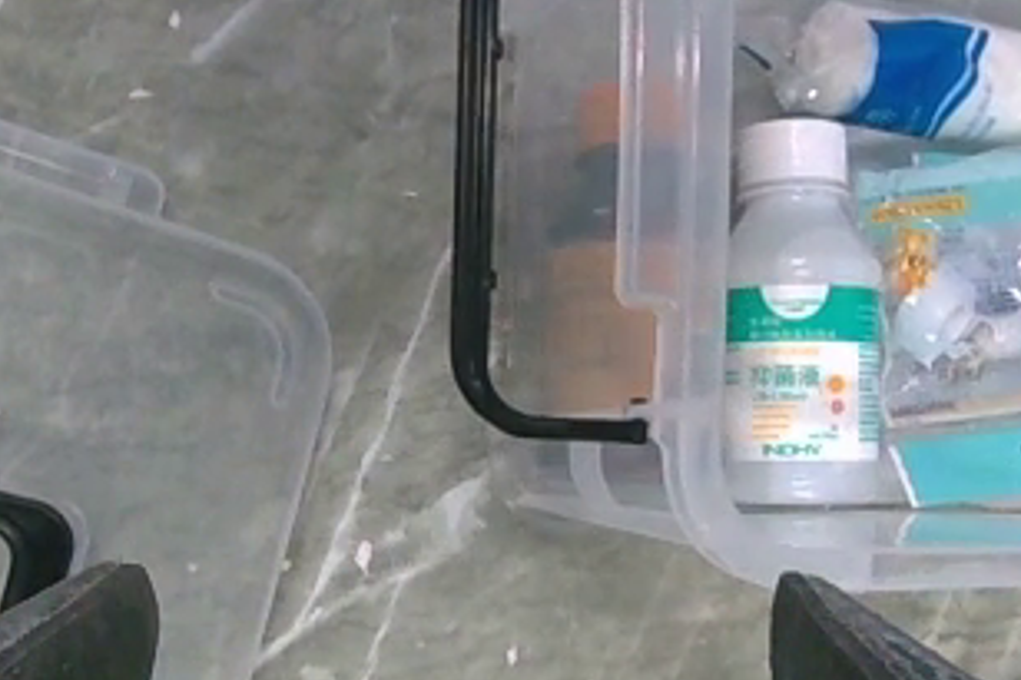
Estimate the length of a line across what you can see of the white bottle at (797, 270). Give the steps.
Physical size ≈ 9.9 cm
Opposite edges: (788, 120), (811, 504)
Apparent size = √((811 - 788)² + (504 - 120)²) = 385 px
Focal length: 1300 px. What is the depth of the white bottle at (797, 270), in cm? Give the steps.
Distance from the camera = focal length × physical size / apparent size = 1300 × 9.9 / 385 = 33.4 cm
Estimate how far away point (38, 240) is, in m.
0.305
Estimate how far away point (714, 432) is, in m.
0.234
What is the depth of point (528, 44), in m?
0.347
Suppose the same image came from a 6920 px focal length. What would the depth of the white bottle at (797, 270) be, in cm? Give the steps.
Distance from the camera = focal length × physical size / apparent size = 6920 × 9.9 / 385 = 177.9 cm
